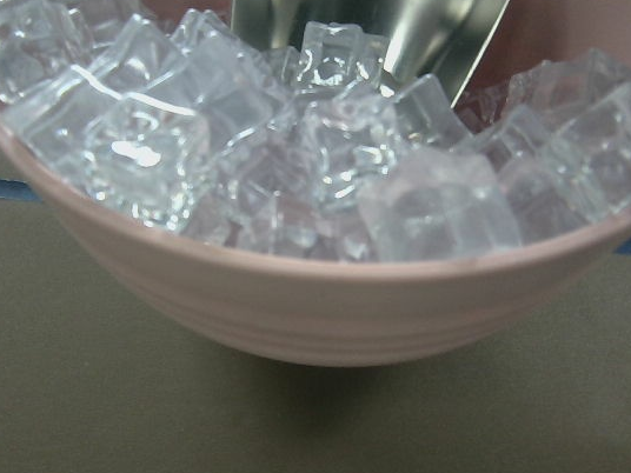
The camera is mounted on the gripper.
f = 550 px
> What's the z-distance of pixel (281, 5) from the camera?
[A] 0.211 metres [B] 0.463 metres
A
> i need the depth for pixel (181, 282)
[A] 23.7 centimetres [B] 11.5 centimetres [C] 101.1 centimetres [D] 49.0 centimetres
B
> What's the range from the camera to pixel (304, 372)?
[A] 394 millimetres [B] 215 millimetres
B
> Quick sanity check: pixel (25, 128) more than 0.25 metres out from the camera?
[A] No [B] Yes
A
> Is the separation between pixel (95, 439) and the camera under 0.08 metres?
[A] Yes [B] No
B
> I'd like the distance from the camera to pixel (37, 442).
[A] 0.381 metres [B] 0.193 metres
B
